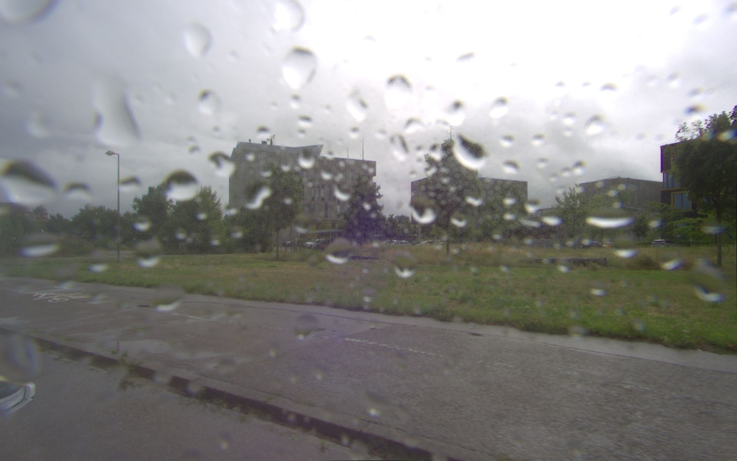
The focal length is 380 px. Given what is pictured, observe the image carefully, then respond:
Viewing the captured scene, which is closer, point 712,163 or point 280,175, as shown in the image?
point 712,163

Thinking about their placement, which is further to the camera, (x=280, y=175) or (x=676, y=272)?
(x=280, y=175)

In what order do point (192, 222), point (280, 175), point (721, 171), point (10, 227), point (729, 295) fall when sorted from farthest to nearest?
1. point (192, 222)
2. point (10, 227)
3. point (280, 175)
4. point (721, 171)
5. point (729, 295)

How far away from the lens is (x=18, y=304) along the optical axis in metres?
8.22

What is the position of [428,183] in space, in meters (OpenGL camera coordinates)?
(3.66, 3.25, -23.32)

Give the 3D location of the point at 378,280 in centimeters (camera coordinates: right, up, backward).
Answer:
(31, -140, -1284)

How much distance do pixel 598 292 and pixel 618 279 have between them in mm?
4714

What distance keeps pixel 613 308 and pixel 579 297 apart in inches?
52.5

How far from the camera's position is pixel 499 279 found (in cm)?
1341

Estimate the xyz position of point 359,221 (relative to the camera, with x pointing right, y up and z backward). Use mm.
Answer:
(-1137, 1757, -42734)

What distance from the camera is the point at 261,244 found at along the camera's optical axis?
1980 inches

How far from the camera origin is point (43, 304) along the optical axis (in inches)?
324

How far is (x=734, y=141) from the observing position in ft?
48.0

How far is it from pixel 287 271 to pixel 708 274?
646 inches

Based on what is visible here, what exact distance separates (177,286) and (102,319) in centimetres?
377

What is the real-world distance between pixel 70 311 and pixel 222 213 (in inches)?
1769

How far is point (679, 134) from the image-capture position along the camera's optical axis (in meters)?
16.9

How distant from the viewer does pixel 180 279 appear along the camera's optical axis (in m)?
11.6

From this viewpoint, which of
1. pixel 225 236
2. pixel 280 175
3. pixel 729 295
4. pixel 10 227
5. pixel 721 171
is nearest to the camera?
pixel 729 295

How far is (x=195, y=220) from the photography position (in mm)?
48588

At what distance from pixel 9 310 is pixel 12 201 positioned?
135 ft

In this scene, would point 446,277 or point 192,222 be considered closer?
point 446,277

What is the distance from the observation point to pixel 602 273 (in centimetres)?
1552
